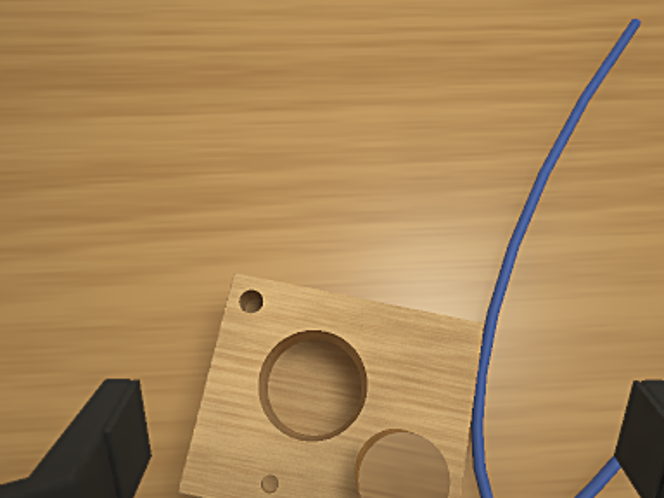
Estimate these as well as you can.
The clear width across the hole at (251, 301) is 0.010 m.
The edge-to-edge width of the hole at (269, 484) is 0.007 m.
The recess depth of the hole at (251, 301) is 0.020 m.
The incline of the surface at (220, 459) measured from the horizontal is 0°.
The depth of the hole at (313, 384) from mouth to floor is 0.039 m.
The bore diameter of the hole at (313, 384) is 0.045 m.
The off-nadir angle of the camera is 15°.
